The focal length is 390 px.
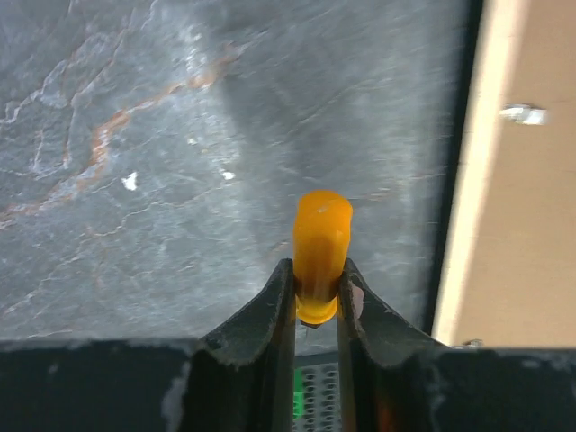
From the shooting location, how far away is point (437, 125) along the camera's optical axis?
197 mm

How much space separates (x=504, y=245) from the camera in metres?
0.237

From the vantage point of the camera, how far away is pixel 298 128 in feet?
0.633

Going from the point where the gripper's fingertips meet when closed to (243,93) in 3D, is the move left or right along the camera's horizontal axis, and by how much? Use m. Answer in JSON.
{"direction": "left", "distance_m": 0.032}

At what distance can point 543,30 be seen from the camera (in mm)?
163

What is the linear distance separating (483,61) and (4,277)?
27.2 centimetres

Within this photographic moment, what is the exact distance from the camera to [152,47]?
16.8 centimetres

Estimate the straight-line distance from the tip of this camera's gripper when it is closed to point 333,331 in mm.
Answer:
152

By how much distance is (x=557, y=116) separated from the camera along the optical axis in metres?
0.188

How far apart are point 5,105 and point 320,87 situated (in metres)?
0.137

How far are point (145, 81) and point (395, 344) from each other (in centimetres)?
15.7

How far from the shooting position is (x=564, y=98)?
18.3cm

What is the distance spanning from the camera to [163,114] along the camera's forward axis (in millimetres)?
184

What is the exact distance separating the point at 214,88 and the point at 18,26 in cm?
7.6

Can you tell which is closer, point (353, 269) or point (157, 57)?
point (353, 269)

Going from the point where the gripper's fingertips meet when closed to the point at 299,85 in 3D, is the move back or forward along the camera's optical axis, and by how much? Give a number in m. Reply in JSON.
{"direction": "forward", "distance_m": 0.032}

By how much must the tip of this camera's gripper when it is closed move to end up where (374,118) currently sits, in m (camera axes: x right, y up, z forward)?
(0.032, 0.068, 0.044)

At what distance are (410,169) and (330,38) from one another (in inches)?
3.26

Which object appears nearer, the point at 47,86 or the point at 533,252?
the point at 47,86

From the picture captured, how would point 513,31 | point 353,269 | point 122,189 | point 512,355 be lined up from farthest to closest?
point 122,189 > point 513,31 > point 353,269 > point 512,355

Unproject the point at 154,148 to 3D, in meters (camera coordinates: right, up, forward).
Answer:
(-0.064, 0.032, 0.193)

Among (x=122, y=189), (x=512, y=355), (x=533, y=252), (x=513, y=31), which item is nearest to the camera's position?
(x=512, y=355)

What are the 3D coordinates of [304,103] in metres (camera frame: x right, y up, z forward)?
(0.008, 0.054, 0.186)

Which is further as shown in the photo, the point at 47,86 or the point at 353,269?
the point at 47,86

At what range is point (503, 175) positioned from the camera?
205 mm

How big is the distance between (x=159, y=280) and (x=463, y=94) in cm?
19.9

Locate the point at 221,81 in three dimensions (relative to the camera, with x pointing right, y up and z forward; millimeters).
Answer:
(-29, 60, 178)
